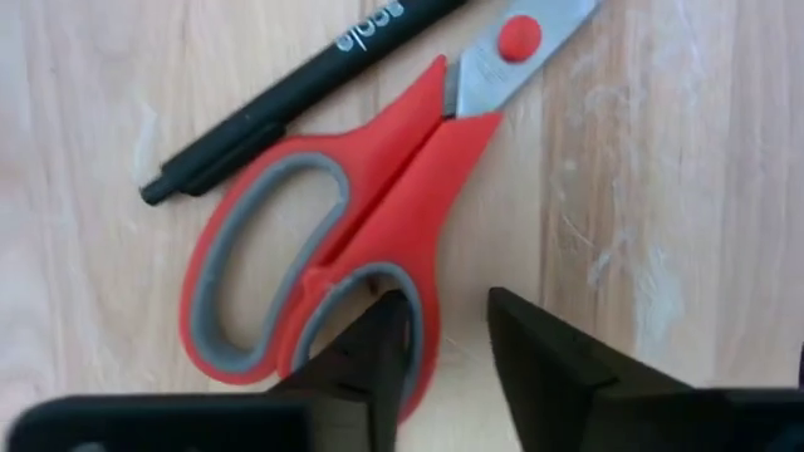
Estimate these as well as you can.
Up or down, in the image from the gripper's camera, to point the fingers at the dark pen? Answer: up
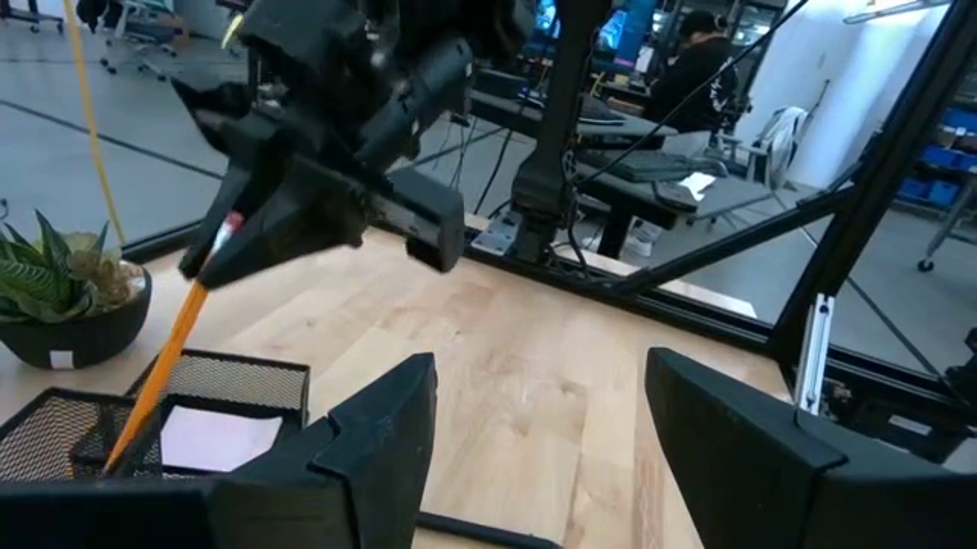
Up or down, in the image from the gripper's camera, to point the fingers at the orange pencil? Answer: down
